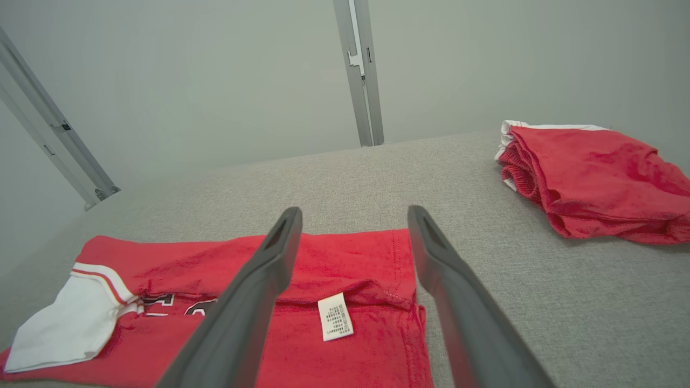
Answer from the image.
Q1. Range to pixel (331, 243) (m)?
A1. ~0.275 m

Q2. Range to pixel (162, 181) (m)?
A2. ~0.570 m

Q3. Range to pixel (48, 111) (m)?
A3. ~0.828 m

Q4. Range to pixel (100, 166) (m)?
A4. ~0.973 m

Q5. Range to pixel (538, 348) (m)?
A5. ~0.182 m

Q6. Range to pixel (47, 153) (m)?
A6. ~0.789 m

